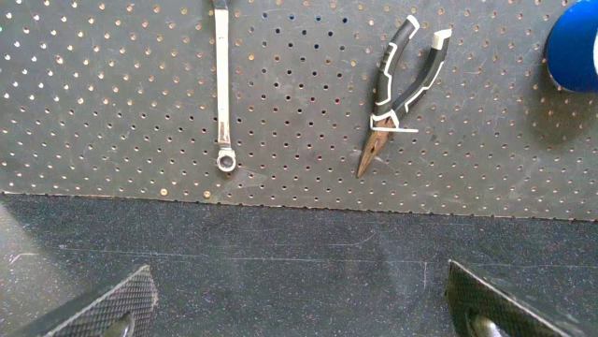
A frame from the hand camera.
The alignment correction needed for the pliers located at (383, 91) in the end effector's frame is 7.6cm right and 0.8cm up.
For the fingertips to be even with the pliers located at (383, 91), the arm must advance 24.2cm.
The side-to-side move that centers the gripper on the wrench located at (222, 89) is 8.8cm left.
